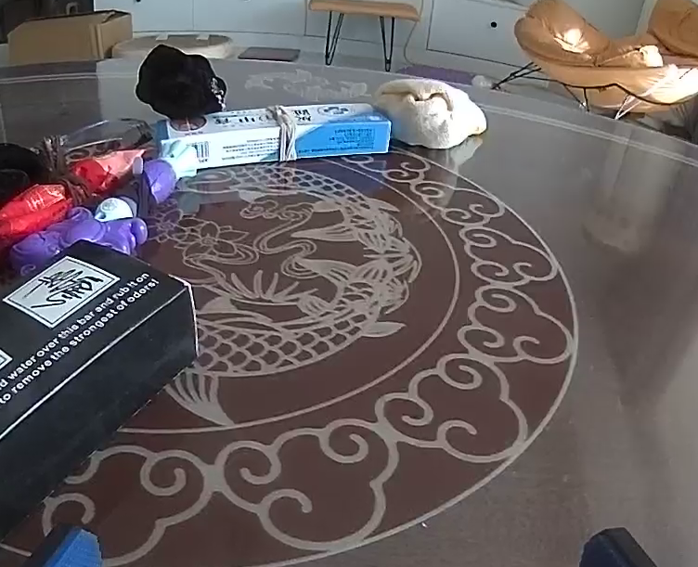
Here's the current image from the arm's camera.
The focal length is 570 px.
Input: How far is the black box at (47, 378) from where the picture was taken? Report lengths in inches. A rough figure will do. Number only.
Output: 5
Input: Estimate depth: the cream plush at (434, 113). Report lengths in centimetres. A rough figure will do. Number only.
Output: 34
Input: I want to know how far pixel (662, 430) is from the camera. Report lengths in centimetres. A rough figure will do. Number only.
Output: 19
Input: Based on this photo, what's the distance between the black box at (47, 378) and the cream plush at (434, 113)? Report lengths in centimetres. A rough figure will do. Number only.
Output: 28
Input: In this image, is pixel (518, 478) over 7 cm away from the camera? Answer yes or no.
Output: yes
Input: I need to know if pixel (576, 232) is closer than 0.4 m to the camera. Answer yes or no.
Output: yes
